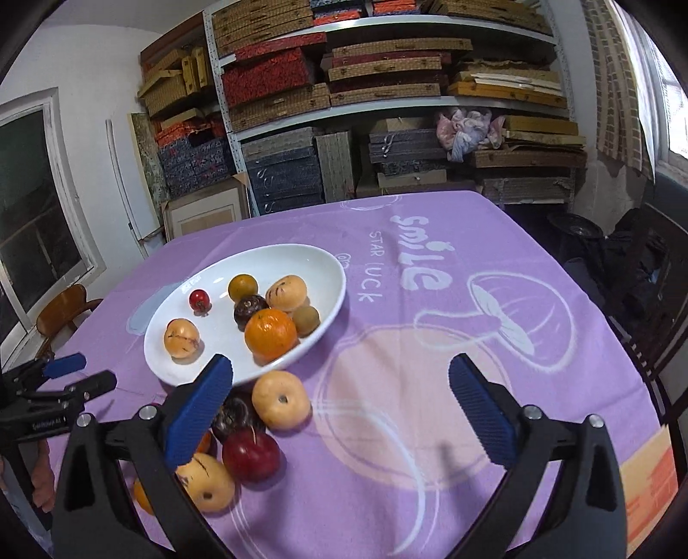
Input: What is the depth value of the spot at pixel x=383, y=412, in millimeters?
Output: 181
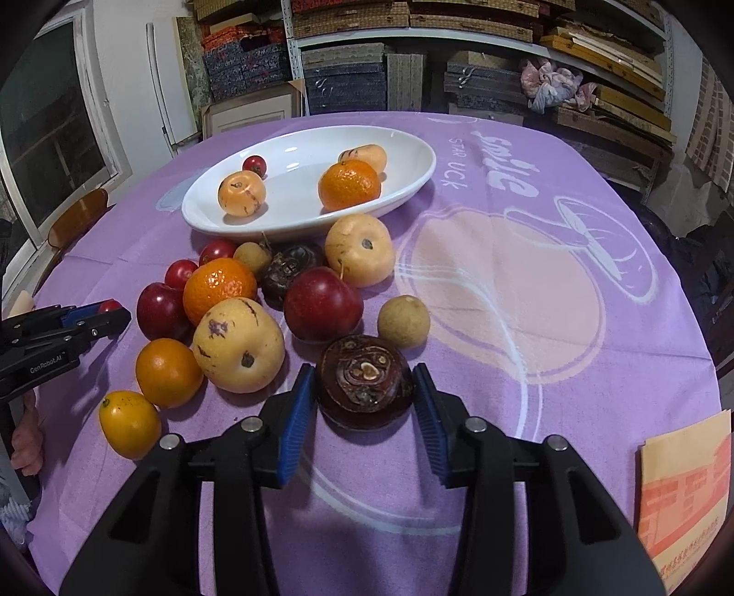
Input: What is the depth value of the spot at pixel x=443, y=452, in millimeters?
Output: 67
